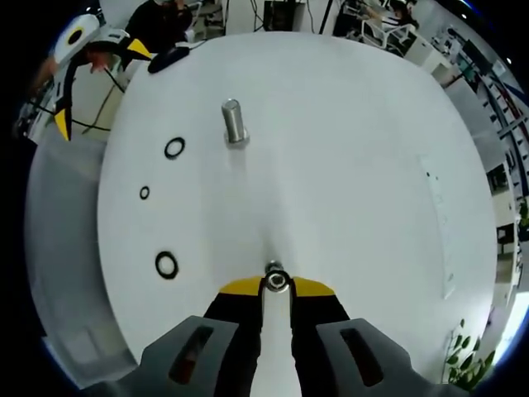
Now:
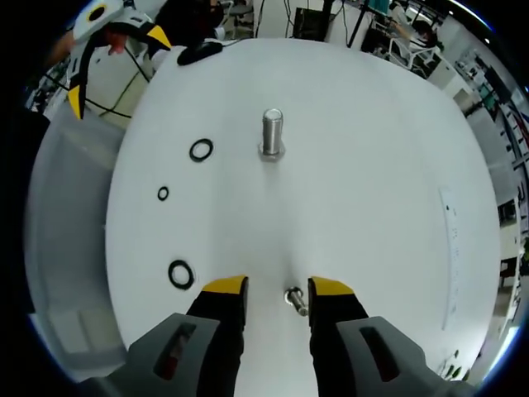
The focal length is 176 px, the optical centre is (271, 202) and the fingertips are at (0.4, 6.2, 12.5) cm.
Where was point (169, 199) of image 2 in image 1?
[150, 197]
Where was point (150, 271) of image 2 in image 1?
[141, 266]
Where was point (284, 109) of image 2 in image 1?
[249, 99]
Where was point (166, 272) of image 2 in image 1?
[153, 264]
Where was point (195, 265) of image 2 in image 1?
[179, 255]
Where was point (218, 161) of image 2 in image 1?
[190, 155]
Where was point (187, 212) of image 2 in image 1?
[166, 206]
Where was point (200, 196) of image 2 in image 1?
[177, 189]
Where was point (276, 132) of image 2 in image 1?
[237, 120]
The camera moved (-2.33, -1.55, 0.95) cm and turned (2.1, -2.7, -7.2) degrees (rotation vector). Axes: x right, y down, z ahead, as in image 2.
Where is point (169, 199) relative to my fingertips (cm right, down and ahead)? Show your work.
In image 1: (150, 197)
Lens distortion: too large to triangulate
Depth by eye ~ 19.0 cm
Right of the camera ~ -12.5 cm
Down from the camera ~ -0.3 cm
From the fingertips = (right, down, depth) - fingertips = (-12.5, -0.3, 19.0) - (0.4, 6.2, 12.5) = (-12.9, -6.5, 6.5) cm
Would the fingertips close on that exact spot? no
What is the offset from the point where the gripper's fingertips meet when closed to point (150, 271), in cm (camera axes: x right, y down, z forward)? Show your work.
In image 1: (141, 266)
Lens distortion: too large to triangulate
Depth by eye ~ 16.5 cm
Right of the camera ~ -14.7 cm
Down from the camera ~ 8.5 cm
From the fingertips = (right, down, depth) - fingertips = (-14.7, 8.5, 16.5) - (0.4, 6.2, 12.5) = (-15.1, 2.3, 4.0) cm
Would the fingertips close on that exact spot? no
